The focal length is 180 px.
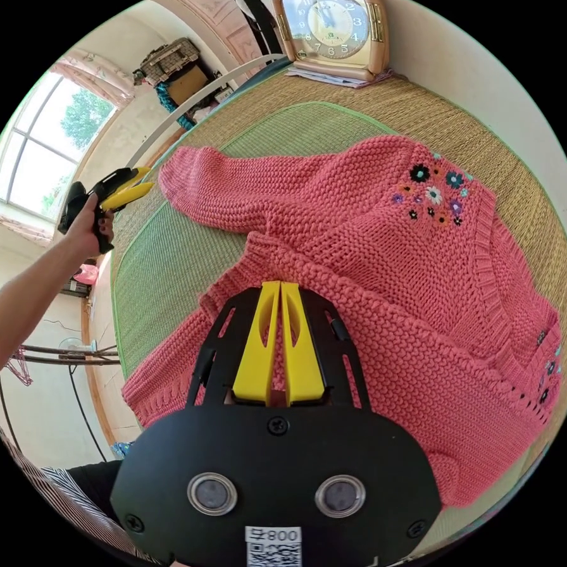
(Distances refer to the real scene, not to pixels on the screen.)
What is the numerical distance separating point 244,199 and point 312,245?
109mm

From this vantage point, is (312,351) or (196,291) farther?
(196,291)

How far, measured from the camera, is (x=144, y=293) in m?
0.282

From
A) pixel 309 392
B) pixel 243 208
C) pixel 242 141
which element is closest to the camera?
pixel 309 392

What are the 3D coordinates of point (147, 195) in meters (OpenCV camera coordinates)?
(-0.379, -0.250, 0.381)

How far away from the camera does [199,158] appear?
269 millimetres

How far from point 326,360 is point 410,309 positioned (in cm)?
10.1

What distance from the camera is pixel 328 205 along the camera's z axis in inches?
6.57

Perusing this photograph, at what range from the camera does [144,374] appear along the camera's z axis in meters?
0.212

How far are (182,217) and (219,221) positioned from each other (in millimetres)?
124

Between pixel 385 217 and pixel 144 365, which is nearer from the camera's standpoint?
pixel 385 217

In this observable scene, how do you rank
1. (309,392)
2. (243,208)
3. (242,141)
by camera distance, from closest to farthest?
(309,392)
(243,208)
(242,141)

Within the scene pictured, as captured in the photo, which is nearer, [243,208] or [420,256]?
[420,256]

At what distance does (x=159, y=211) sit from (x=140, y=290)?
18.1 cm

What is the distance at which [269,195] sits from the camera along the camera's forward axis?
20.0 centimetres

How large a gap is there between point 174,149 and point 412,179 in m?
0.632

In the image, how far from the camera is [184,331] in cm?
19.2

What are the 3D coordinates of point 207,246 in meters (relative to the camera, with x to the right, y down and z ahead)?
(-0.109, -0.054, 0.241)

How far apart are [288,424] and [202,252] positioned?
0.247m

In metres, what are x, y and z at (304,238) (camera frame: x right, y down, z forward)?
(0.019, -0.041, 0.159)

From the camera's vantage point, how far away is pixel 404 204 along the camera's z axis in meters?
0.132

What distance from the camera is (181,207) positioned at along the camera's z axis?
0.278 meters

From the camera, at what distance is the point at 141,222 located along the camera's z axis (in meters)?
0.357
